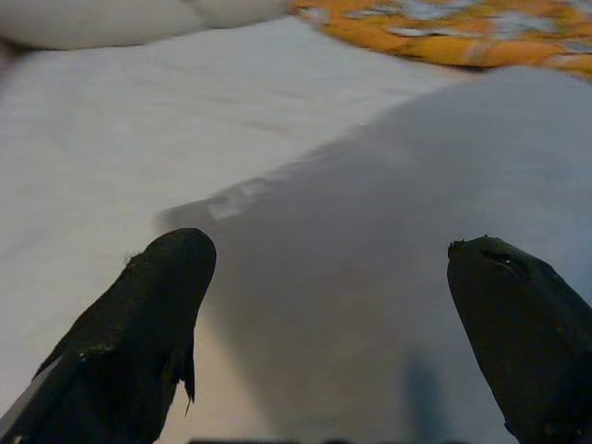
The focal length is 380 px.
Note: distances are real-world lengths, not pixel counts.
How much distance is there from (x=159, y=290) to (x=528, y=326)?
7.0 cm

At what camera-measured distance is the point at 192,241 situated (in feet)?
0.31

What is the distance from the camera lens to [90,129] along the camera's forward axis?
1.876ft

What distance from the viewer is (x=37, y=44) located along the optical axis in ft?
2.81

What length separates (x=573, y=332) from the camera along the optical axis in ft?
0.21

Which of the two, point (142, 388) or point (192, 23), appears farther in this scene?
point (192, 23)

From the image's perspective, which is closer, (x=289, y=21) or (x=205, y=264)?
(x=205, y=264)

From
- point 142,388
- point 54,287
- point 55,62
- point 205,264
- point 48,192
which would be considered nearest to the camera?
point 142,388

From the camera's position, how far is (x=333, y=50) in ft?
2.60

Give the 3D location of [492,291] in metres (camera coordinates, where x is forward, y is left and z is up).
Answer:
(0.083, -0.042, -0.014)

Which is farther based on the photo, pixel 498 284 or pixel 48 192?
pixel 48 192

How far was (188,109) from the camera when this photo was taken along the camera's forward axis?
0.61 metres

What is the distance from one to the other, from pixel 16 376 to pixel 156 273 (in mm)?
288

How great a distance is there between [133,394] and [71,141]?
58.9 centimetres

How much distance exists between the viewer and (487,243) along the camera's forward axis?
91mm

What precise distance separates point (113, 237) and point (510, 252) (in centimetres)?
38.9

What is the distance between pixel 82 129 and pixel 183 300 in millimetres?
603

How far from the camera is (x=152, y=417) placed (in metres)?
0.07

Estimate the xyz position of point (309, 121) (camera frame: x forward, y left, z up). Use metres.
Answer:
(0.561, -0.015, 0.158)

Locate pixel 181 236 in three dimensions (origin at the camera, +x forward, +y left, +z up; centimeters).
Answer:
(9.7, 3.0, -0.2)

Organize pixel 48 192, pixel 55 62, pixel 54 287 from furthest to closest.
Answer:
1. pixel 55 62
2. pixel 48 192
3. pixel 54 287

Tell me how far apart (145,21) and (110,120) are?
42.4 cm

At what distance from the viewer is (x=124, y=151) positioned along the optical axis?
519mm
